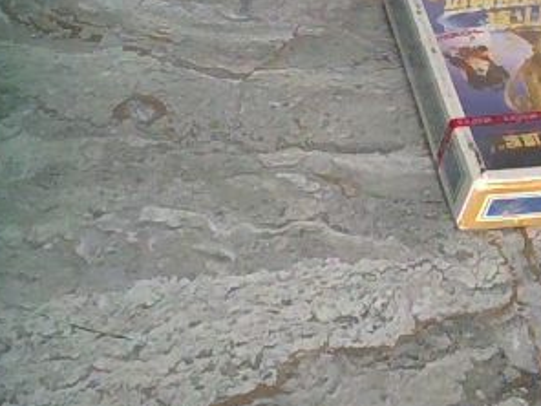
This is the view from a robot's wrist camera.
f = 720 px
1. How far into the scene is point <503, 110>, counting from the camera in inches?
7.0in
2. How much larger is the depth of point <340, 37> than that of point <137, 161> in inches?
1.1in
3. What's the depth of point <415, 342> in this frame in inches?
6.4in
4. Compute the depth of point <401, 149> in camera coordinates. Measure in inches.
7.6in
5. How far is point <222, 315> from me, looking through this camera in inches?
6.5in
6. How long would a straight line from point <137, 161> to point <415, 342> be in inches?
3.3in
7. Looking at this photo, what's the depth of point <139, 352> in inches?
6.2in
8. how far is it point <503, 110> to point <401, 149>
Measure in inches.
1.1in
